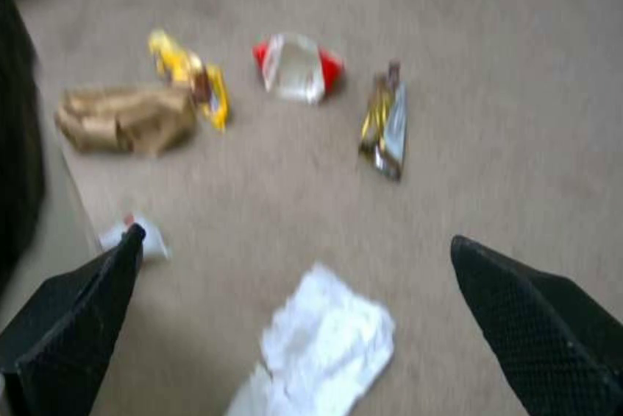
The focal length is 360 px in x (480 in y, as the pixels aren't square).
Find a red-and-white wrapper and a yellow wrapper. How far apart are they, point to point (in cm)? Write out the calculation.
Red-and-white wrapper: at (300, 72), depth: about 59.3 cm
Yellow wrapper: at (178, 65), depth: about 61.5 cm
Gap in the image plane: about 20.8 cm
Depth gap = 61.5 - 59.3 = 2.2 cm
Distance = sqrt(gap in the image plane^2 + depth gap^2) = sqrt(20.8^2 + 2.2^2) = 20.9 cm
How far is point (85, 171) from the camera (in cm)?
51.4
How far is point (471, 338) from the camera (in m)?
0.377
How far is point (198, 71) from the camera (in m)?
0.588
